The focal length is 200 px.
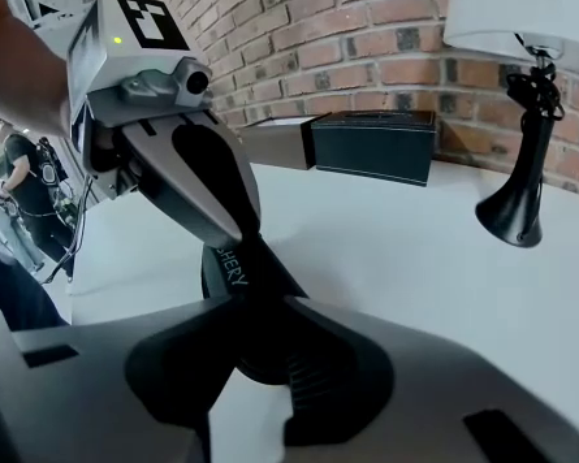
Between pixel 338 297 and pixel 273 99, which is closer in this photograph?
pixel 338 297

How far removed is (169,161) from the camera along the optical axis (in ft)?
0.314

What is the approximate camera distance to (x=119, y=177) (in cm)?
12.1

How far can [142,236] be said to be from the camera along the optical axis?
312 mm

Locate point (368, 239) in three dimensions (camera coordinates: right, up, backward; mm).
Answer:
(90, -11, -219)

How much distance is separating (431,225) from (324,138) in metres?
0.226

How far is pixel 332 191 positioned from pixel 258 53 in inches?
17.74

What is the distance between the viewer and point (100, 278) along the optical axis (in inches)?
9.18

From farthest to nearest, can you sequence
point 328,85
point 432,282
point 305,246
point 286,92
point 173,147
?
1. point 286,92
2. point 328,85
3. point 305,246
4. point 432,282
5. point 173,147

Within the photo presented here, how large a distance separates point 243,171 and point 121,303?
234 mm

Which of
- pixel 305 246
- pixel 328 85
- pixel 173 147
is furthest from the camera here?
pixel 328 85

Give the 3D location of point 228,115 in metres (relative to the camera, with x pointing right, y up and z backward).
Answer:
(-0.223, 0.431, -0.623)

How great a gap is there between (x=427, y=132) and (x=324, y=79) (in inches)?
10.83

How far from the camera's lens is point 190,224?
11.4 cm

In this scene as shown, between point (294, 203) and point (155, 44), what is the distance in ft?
0.862

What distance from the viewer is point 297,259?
21.9 cm

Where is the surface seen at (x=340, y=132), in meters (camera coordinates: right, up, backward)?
(0.089, 0.165, -0.301)

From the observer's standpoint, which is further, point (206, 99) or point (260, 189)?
point (260, 189)

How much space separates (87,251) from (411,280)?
0.555 metres

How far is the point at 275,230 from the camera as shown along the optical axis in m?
0.264

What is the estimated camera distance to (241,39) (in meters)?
0.387

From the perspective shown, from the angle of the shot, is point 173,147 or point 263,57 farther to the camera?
point 263,57

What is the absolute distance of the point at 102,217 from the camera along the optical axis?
16.64 inches
